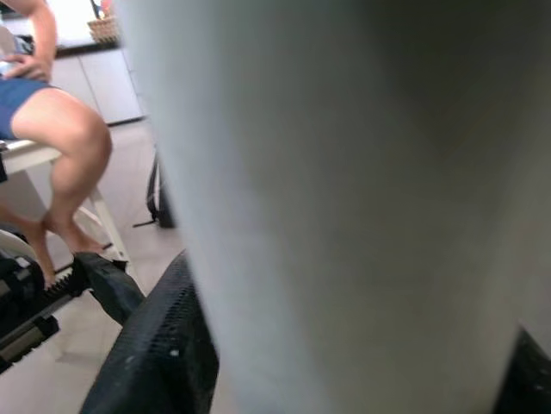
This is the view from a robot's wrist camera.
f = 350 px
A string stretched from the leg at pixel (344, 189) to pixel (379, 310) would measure 21 millimetres.
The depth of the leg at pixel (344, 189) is 51 millimetres.
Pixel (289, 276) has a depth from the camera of 58 millimetres.
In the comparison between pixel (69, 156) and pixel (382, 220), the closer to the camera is pixel (382, 220).
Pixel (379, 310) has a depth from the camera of 55 millimetres.
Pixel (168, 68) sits 62 millimetres from the camera.
